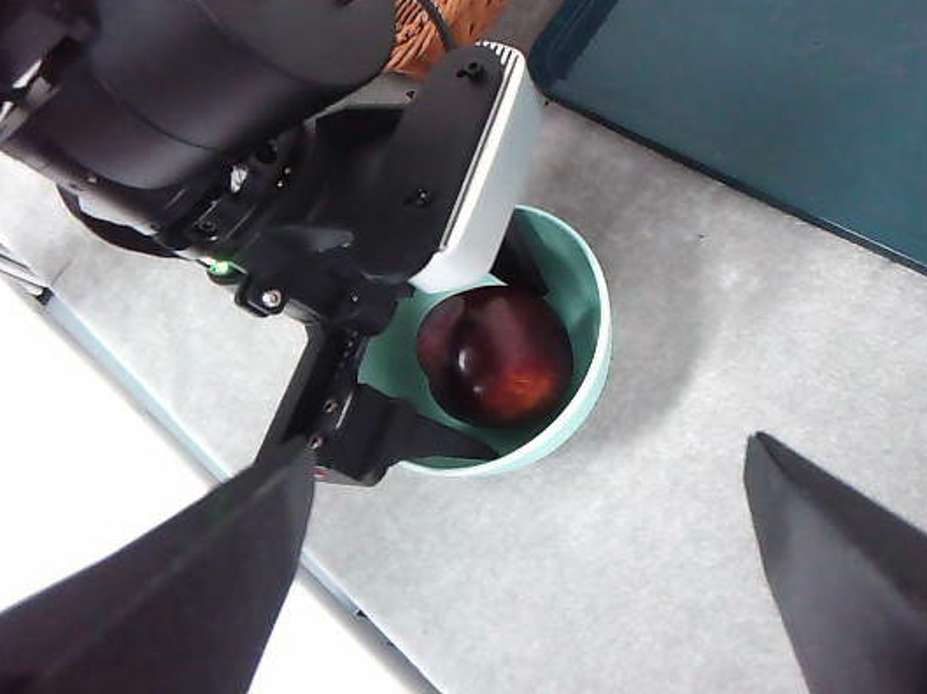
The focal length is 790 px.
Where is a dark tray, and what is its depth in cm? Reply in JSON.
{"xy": [859, 62], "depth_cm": 36.9}
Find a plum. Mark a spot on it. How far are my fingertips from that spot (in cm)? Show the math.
Where the fingertips would meet: pixel (535, 460), depth ≈ 12.3 cm
Plum: pixel (493, 344), depth ≈ 31.3 cm
Forward = object depth − fingertip depth = 31.3 − 12.3 = 19.0 cm
Right of the fingertips ≈ -1.5 cm
Down from the fingertips ≈ 0.0 cm
Straight-line distance = √(forward² + right² + down²) = √(19.0² + (-1.5)² + 0.0²) = 19.1 cm
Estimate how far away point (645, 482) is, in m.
0.333
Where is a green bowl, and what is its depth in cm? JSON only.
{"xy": [568, 263], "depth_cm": 33.3}
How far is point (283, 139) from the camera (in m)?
0.225
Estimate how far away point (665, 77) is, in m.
0.402
